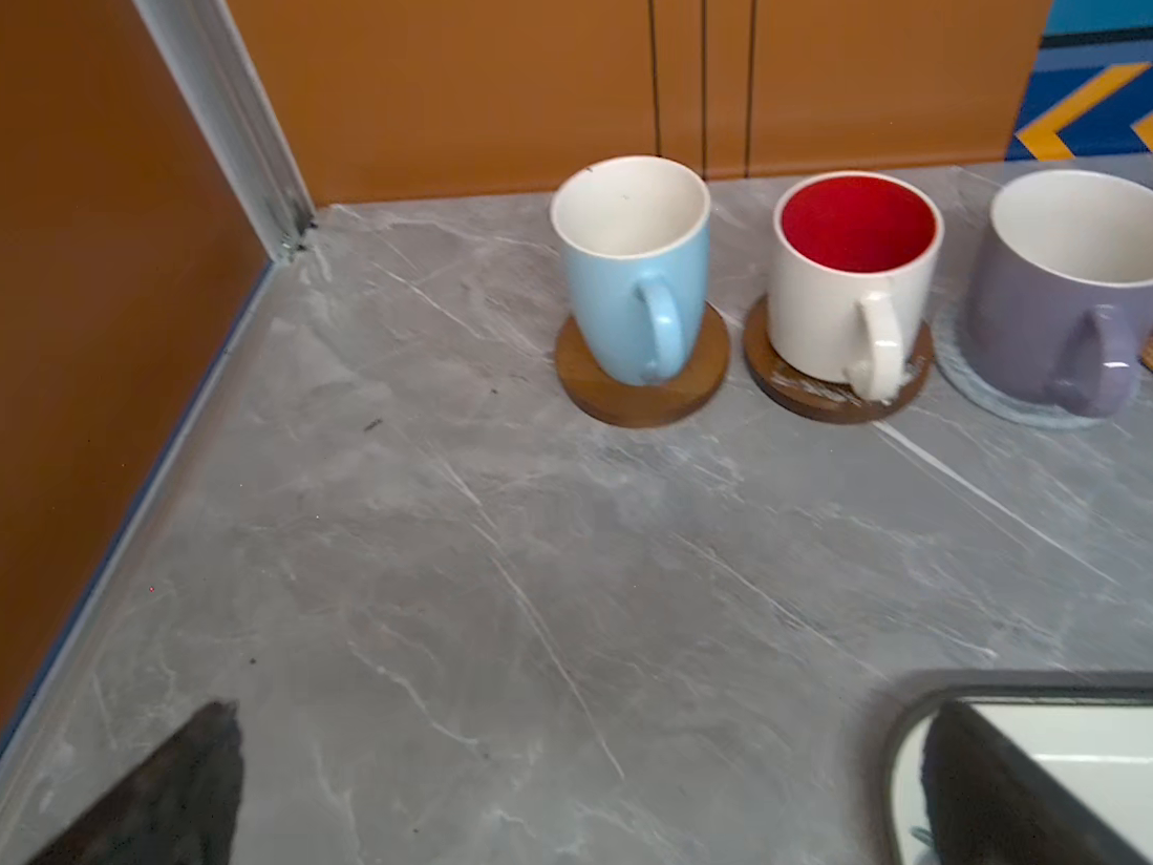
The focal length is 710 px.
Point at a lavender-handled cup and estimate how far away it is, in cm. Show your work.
Location: (1088, 247)
Edge pixels: (1039, 404), (1110, 176)
Apparent span = sqrt((1110 - 1039)^2 + (404 - 176)^2) = 239 px
True span: about 11.8 cm
Depth = focal length * true span / apparent span = 710 * 11.8 / 239 = 35.1 cm
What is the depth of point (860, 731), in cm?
29.6
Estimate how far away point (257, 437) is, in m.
0.450
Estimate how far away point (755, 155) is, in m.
0.587
